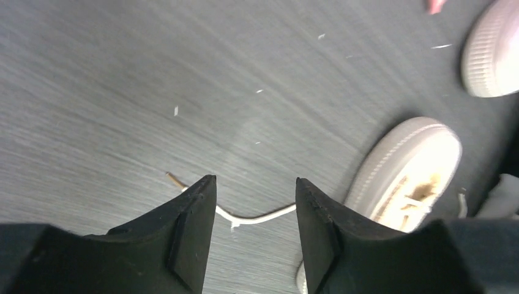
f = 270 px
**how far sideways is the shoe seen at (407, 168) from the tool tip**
15.0 centimetres to the right

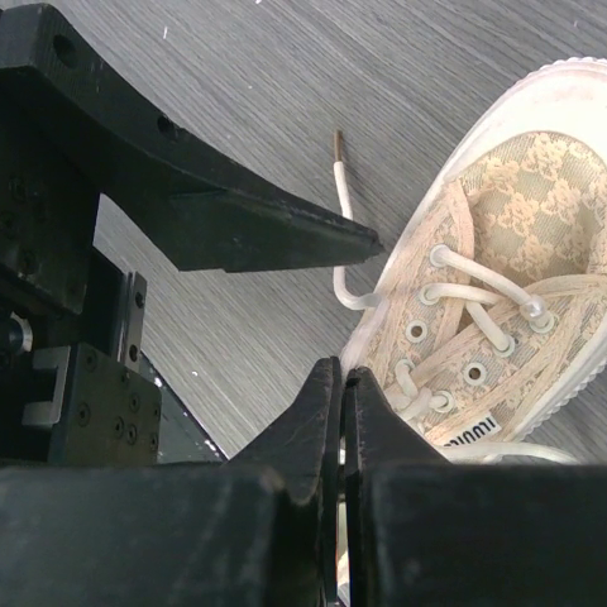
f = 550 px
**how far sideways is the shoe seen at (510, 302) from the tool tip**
6.0 centimetres to the right

